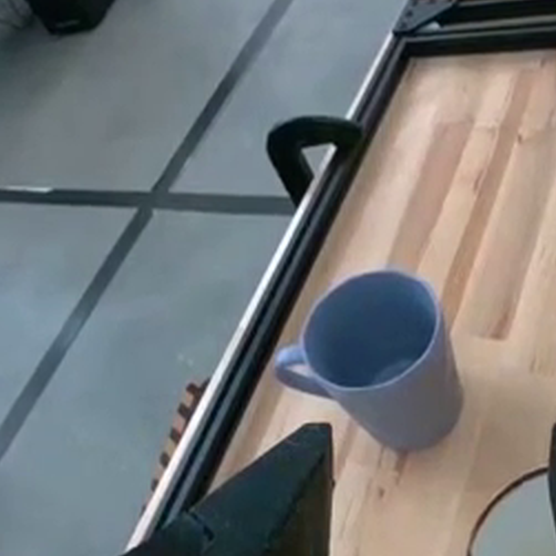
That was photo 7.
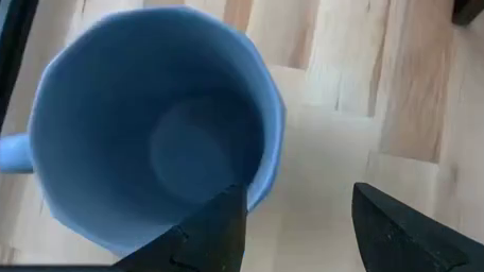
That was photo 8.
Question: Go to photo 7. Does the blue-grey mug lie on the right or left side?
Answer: right

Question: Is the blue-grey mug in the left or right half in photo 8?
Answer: left

